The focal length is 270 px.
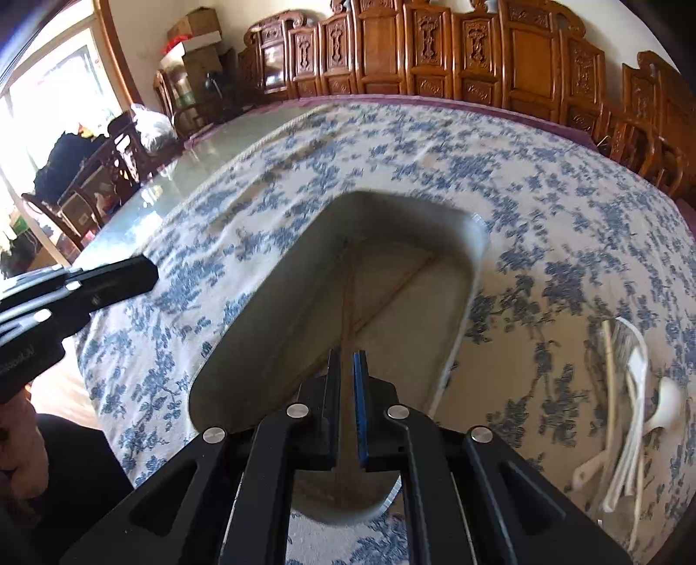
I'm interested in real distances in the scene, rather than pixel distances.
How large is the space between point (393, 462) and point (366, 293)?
156mm

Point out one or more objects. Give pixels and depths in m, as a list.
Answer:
- blue-flowered cloth (543,183): 0.271 m

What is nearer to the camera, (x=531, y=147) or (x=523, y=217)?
(x=523, y=217)

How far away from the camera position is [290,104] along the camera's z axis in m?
1.176

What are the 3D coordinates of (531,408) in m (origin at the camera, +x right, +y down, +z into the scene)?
(0.124, 0.077, 0.135)

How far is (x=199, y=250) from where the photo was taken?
0.295m

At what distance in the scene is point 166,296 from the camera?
0.259 m

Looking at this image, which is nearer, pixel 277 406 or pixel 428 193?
pixel 277 406

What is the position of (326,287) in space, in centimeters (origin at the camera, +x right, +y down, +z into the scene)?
(-1.7, -0.5, 22.3)

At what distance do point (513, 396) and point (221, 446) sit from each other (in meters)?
0.170

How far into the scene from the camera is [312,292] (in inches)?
8.48

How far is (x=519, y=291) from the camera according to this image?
189 millimetres

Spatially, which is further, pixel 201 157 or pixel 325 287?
pixel 201 157

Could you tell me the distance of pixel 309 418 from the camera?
0.076m

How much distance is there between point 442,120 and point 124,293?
0.564m

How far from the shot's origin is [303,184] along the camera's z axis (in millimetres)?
337

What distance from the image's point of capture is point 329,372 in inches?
3.96

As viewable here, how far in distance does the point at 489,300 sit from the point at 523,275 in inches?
1.86
